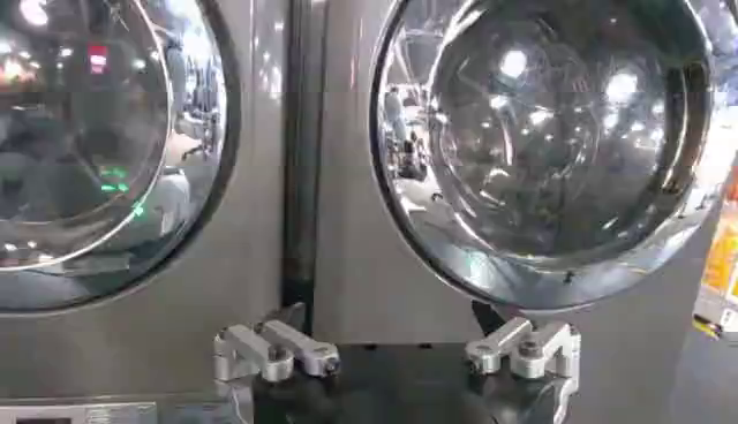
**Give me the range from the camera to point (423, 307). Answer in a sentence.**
Looking through the camera, point (423, 307) is about 58.0 cm away.

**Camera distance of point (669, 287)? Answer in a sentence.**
The z-distance from the camera to point (669, 287) is 70.1 cm.

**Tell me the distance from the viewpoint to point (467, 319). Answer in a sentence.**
The estimated depth of point (467, 319) from the camera is 59.6 cm.

